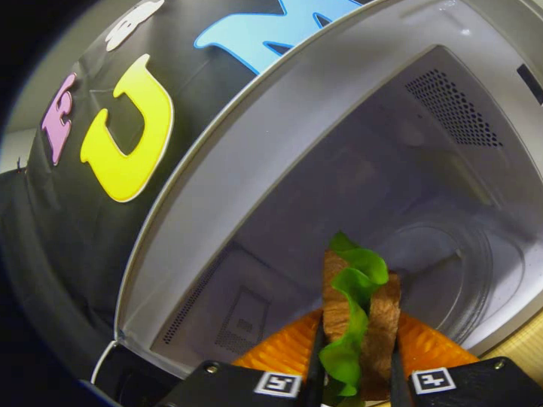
[INFO] distant one of point column 531, row 142, point column 508, row 201: Point column 508, row 201.
[INFO] the sandwich seen at column 360, row 317 observed depth: 9.1 cm.
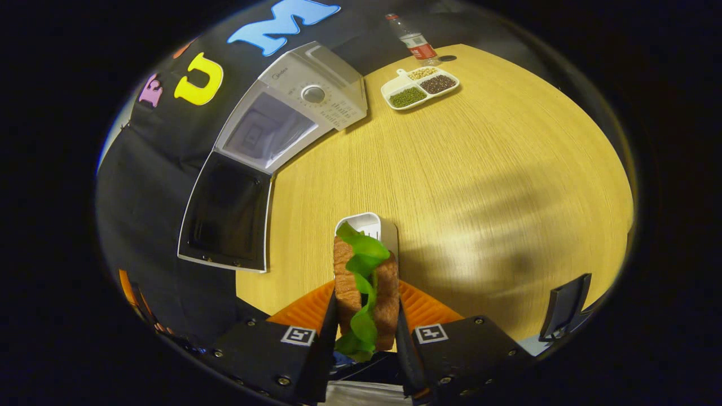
[INFO] distant one of point column 490, row 198, the white microwave seen at column 307, row 93: The white microwave seen at column 307, row 93.
[INFO] the small white tray seen at column 368, row 224 observed depth: 24.5 cm.
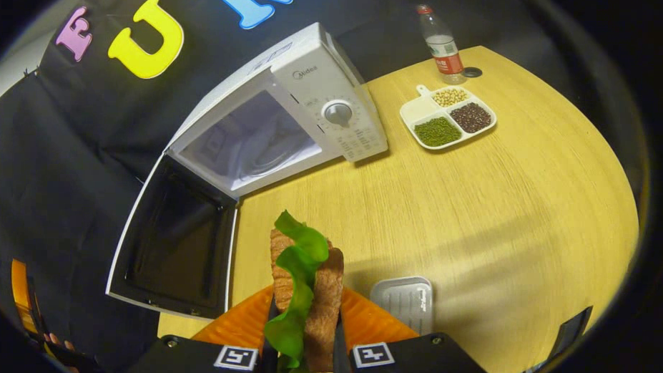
[INFO] distant one of the sandwich seen at column 306, row 287, the bottle seen at column 440, row 43: The bottle.
[INFO] point column 268, row 317 observed depth: 9.3 cm.
